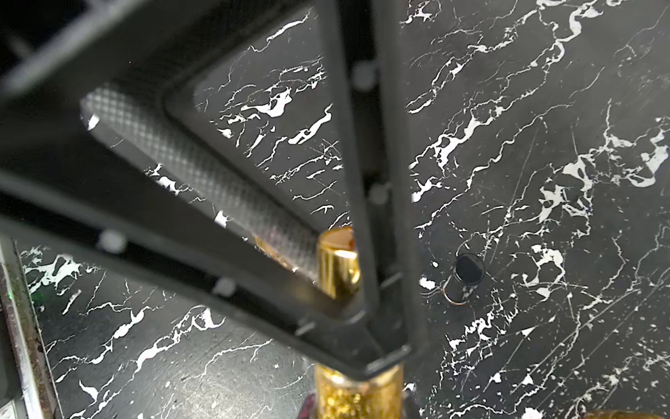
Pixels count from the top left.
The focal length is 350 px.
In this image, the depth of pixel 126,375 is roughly 30.6 cm.
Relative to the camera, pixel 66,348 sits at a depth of 32.6 cm.
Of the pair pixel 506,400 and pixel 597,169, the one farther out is pixel 597,169.
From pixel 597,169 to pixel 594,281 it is 9.9 cm.
